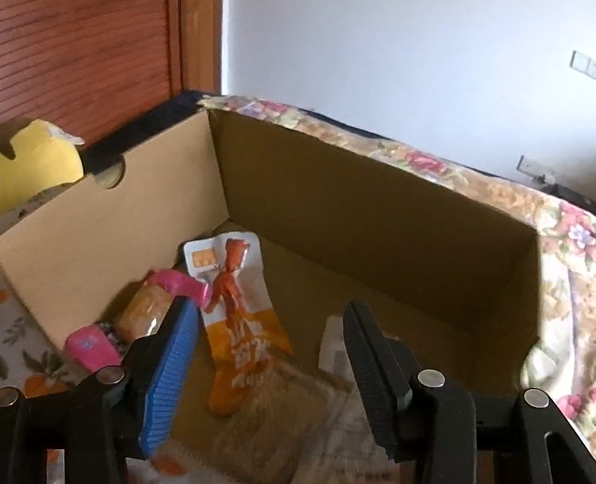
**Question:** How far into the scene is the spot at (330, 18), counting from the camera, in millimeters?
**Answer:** 1622 mm

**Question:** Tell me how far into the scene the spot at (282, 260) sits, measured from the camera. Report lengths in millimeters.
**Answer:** 358 mm

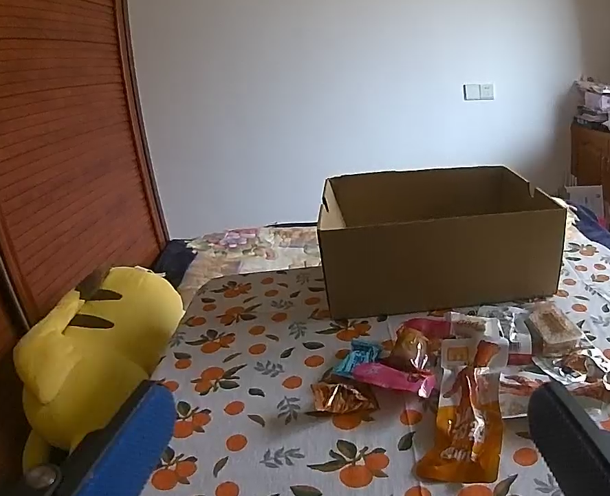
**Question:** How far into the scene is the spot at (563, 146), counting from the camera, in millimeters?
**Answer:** 2084 mm

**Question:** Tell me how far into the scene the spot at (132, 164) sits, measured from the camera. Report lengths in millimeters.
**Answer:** 1220 mm

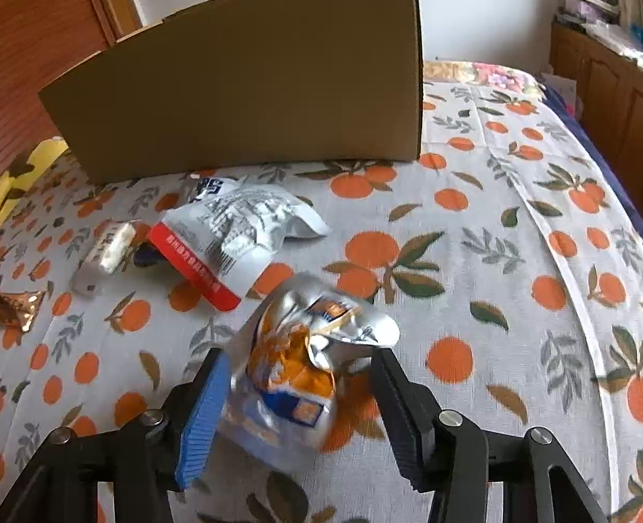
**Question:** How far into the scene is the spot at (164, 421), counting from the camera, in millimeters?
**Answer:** 70 mm

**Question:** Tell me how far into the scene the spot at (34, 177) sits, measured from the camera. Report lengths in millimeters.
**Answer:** 449 mm

